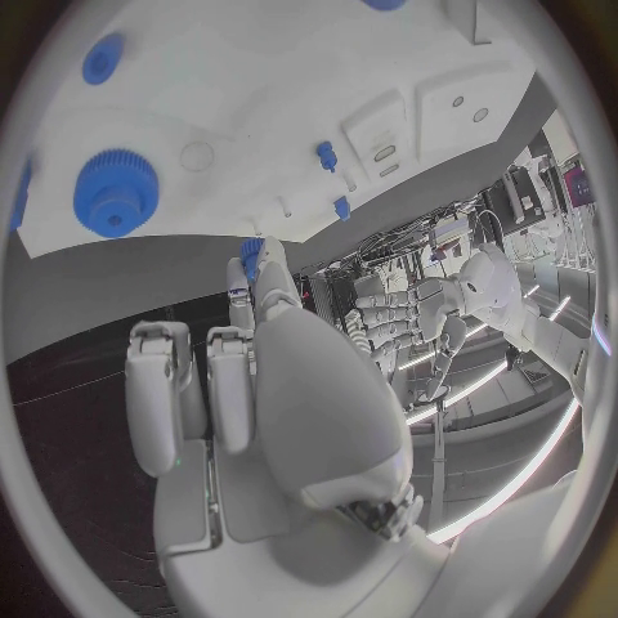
Check if the surface at (183, 173) is closer to camera than the surface at (438, 213). Yes or no?
Answer: yes
Give me the range from the camera to the surface at (408, 134). Reply in plain English.
Answer: It's roughly 4.5 inches from the lens.
The surface at (394, 243) or the surface at (295, 197): which one is farther away from the camera? Reply in plain English.
Answer: Farther: the surface at (394, 243)
Guess how far the surface at (317, 186) is from the lens. Reply in plain English.
Answer: It's roughly 6.9 inches from the lens.
